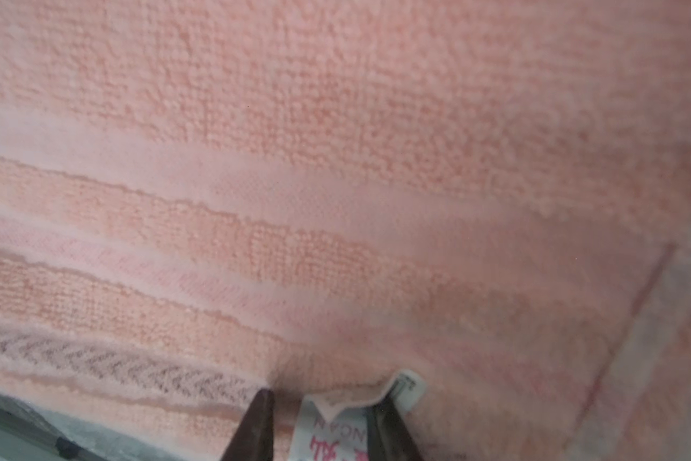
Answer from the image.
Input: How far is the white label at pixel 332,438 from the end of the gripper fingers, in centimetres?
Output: About 0.7 cm.
